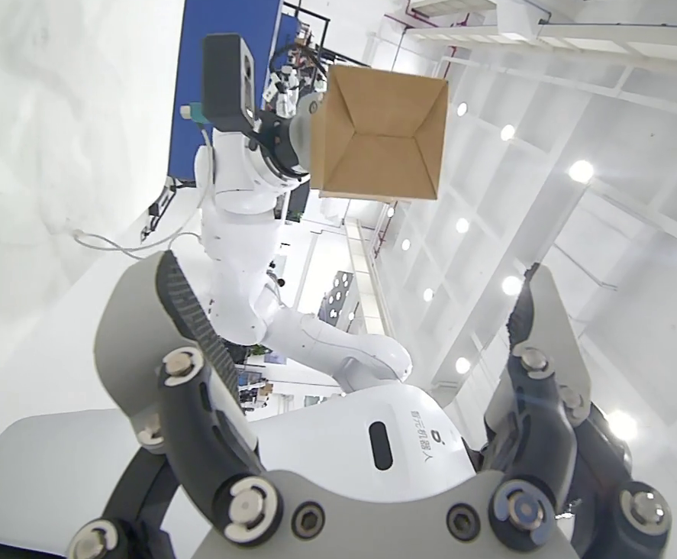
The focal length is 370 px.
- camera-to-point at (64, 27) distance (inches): 14
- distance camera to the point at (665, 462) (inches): 125
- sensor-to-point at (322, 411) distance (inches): 22
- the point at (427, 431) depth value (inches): 20
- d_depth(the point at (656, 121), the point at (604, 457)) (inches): 141
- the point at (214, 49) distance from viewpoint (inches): 11
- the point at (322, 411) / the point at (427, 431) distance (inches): 6
